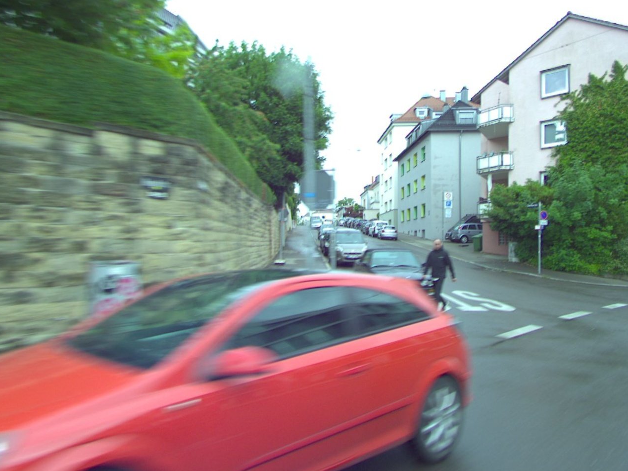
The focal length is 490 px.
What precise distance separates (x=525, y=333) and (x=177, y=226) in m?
6.32

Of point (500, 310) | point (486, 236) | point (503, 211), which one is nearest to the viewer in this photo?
point (500, 310)

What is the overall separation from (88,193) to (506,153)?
94.2 feet

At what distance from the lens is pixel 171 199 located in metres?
7.56

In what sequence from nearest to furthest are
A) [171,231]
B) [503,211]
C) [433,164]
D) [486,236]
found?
[171,231]
[503,211]
[486,236]
[433,164]

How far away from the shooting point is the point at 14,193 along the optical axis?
5962 millimetres

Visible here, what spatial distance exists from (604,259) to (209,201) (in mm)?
23439

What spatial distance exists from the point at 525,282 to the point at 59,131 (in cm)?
1742

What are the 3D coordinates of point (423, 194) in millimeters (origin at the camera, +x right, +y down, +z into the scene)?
(11103, -4085, 52152)

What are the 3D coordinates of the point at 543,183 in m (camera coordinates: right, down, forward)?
(12.12, -2.65, 27.50)

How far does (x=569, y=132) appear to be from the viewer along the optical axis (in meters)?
28.9

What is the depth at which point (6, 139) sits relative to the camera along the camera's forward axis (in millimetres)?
5991

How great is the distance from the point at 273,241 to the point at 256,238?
9.61 m

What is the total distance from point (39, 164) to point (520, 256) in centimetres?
2755

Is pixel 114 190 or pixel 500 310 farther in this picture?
pixel 500 310

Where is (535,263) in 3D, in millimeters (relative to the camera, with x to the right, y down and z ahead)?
(11841, 1461, 27692)

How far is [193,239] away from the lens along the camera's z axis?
25.5 feet

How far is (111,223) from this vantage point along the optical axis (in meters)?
6.82

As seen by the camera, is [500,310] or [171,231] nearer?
[171,231]

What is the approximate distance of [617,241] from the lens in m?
26.0

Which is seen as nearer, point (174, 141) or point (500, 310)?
point (174, 141)

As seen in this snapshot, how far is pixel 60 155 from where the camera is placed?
6420 millimetres

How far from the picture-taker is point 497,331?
9.22 meters
